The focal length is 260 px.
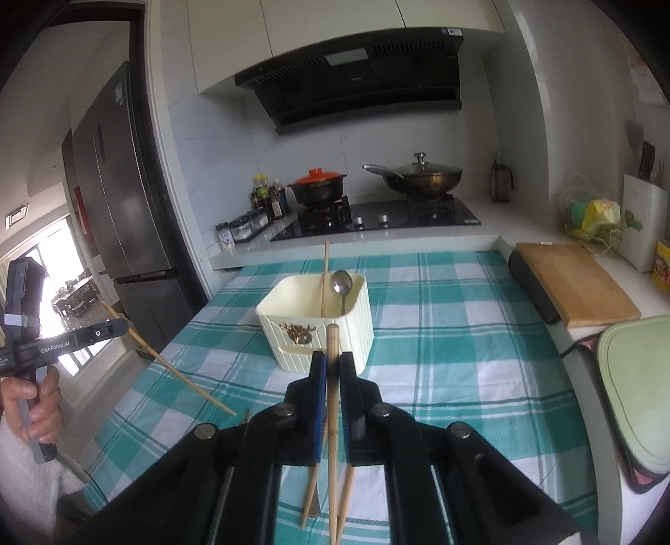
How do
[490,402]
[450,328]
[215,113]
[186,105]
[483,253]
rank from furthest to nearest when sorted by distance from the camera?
[215,113] → [186,105] → [483,253] → [450,328] → [490,402]

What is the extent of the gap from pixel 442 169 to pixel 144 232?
1256 mm

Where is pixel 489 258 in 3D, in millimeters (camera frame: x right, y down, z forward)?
(452, -90, 628)

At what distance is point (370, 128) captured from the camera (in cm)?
105.8

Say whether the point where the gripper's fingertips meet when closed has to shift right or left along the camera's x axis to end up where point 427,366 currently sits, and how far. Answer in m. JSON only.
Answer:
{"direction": "right", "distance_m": 0.156}

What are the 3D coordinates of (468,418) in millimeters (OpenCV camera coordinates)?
(189, 176, 286)

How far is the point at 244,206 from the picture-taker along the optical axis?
3.892ft

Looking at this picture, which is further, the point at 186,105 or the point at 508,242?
the point at 186,105

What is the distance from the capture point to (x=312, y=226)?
39.77 inches

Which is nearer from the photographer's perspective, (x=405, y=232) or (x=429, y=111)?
(x=405, y=232)

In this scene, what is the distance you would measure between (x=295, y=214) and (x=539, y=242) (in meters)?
1.126

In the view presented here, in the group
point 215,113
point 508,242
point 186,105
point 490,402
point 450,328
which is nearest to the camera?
point 490,402

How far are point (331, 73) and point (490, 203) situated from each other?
0.883m

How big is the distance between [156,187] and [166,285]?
47.6 cm

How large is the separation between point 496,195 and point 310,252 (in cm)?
89.1

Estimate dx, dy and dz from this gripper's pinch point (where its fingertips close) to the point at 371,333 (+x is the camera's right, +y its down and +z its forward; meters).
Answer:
(0.072, 0.041, 0.323)

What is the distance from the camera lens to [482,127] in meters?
0.886

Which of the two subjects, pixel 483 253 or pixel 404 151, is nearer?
pixel 483 253

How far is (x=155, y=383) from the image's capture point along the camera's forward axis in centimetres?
45.7

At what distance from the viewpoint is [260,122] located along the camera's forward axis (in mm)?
1151

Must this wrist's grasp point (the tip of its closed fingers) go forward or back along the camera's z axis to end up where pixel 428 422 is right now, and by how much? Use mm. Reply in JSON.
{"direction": "forward", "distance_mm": 171}

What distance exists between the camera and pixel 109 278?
182.4 centimetres

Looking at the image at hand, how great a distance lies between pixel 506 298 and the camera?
18.63 inches

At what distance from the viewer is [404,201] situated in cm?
111.1

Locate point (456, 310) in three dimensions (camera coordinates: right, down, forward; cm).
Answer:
(25.8, 4.3, 48.6)

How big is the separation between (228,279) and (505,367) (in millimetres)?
987

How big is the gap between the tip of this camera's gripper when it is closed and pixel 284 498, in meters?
0.255
